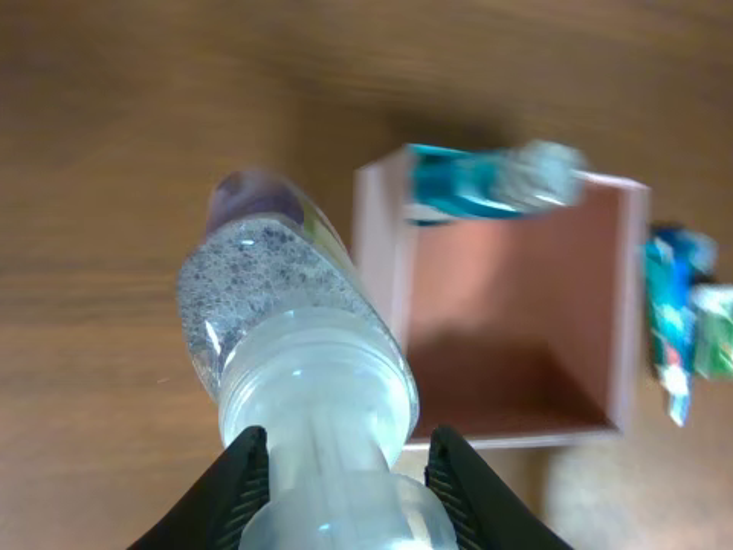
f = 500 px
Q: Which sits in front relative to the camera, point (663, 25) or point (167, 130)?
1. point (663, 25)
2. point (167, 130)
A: 2. point (167, 130)
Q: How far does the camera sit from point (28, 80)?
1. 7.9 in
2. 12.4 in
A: 2. 12.4 in
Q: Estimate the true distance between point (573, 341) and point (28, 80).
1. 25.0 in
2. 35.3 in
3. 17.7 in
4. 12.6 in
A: 3. 17.7 in
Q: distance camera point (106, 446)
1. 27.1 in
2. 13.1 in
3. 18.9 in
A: 2. 13.1 in
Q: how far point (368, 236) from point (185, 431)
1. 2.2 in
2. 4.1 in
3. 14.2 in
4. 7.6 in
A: 4. 7.6 in
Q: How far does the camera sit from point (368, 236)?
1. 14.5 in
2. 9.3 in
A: 1. 14.5 in
